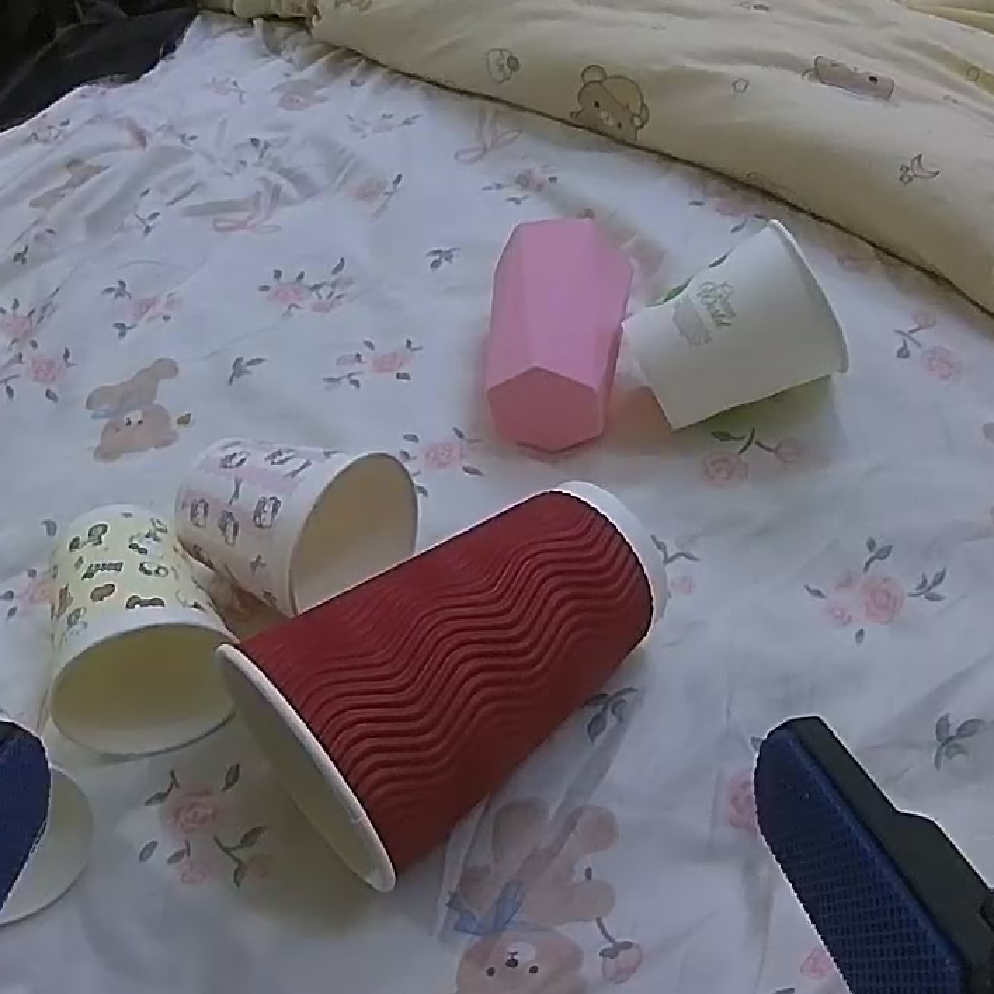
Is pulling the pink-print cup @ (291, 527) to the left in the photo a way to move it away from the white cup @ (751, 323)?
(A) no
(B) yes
(B)

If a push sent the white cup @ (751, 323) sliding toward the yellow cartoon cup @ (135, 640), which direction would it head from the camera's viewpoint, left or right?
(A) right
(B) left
(B)

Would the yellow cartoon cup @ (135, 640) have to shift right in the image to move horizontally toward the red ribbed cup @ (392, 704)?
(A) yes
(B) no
(A)

